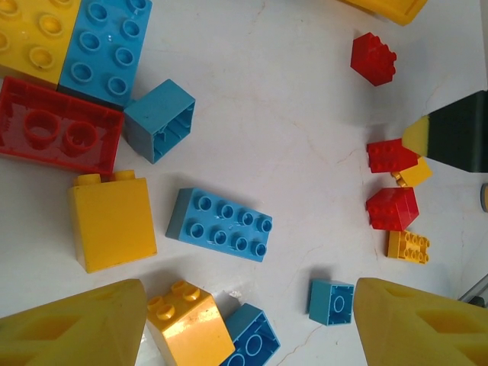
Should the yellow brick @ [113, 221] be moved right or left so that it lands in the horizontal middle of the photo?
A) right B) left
A
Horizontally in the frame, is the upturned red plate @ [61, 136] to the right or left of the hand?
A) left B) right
A
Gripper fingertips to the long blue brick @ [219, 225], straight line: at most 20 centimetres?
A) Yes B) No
A
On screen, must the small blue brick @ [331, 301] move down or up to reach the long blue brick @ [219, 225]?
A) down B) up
B
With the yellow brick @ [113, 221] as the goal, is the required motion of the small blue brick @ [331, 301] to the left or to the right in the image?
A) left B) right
A
